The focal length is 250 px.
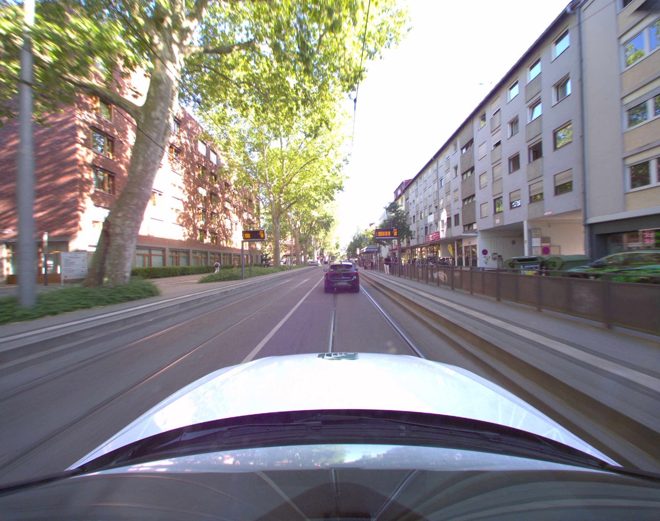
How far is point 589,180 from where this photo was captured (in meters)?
13.1

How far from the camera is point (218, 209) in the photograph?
130 feet

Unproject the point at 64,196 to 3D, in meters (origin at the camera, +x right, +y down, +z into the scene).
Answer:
(-19.81, -4.56, 18.10)

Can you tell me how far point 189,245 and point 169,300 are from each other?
88.8ft

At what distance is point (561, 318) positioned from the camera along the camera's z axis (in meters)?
4.88

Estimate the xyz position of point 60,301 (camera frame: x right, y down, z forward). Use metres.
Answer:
(-7.35, 1.13, 6.61)

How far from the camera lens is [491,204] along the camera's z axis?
2184cm

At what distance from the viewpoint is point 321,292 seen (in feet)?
39.5

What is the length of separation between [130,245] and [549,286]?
1231 centimetres

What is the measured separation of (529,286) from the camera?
233 inches

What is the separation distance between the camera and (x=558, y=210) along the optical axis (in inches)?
599

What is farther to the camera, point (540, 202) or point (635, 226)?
point (540, 202)

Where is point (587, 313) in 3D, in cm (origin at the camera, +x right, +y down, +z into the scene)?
(472, 101, 461)

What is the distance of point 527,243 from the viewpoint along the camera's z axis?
58.3 ft

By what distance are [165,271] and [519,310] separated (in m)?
28.0

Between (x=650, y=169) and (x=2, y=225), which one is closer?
(x=650, y=169)

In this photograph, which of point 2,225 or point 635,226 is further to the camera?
point 2,225

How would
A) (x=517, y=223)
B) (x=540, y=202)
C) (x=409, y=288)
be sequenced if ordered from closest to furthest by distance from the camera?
1. (x=409, y=288)
2. (x=540, y=202)
3. (x=517, y=223)

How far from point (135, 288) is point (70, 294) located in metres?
1.53

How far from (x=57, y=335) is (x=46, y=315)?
9.39ft

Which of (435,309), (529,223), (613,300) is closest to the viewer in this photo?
(613,300)

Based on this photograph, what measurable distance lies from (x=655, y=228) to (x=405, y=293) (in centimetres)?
1227

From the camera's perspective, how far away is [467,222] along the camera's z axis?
84.7ft
